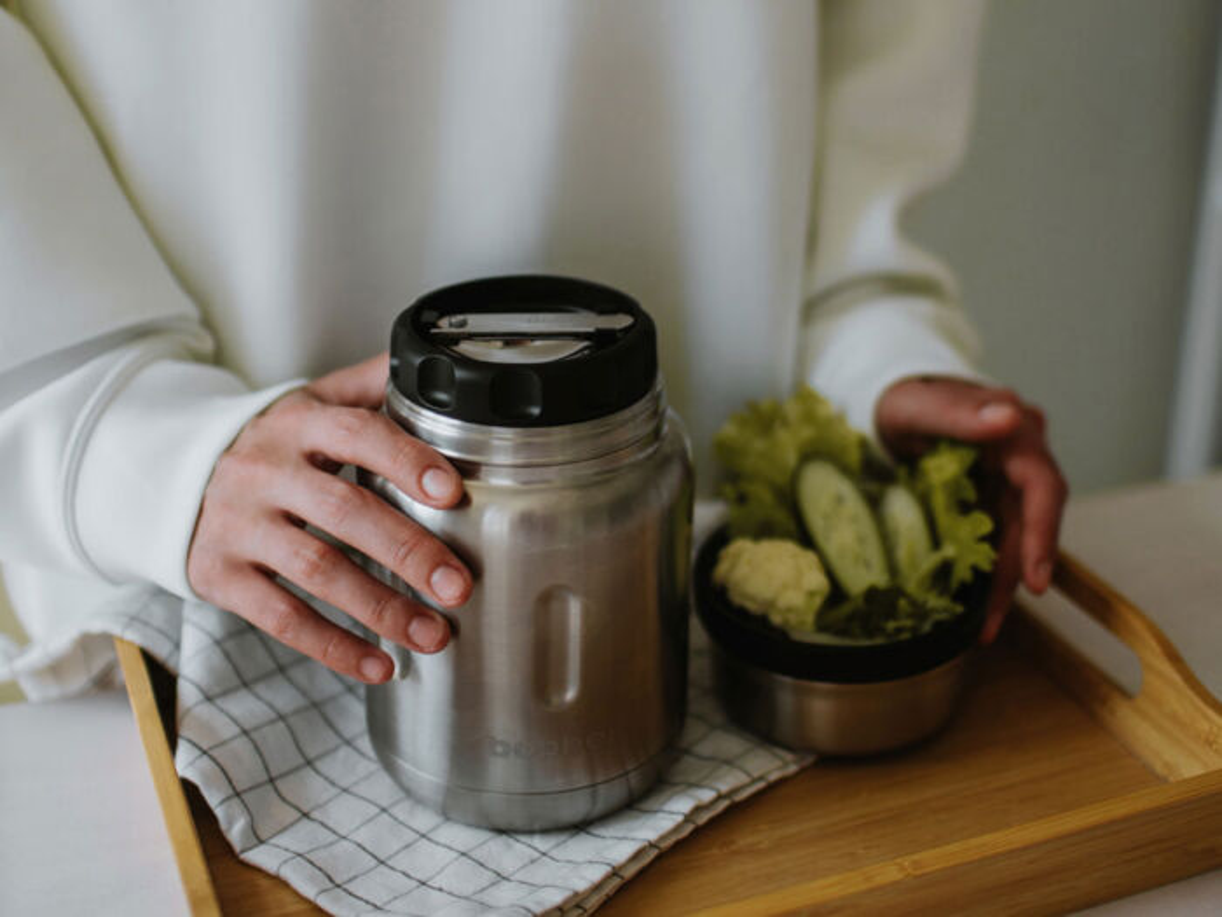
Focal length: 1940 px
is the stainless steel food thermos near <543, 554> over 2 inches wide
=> yes
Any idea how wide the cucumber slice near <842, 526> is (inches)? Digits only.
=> 0.9
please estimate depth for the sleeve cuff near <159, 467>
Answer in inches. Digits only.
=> 23.8
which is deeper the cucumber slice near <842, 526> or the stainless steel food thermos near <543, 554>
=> cucumber slice
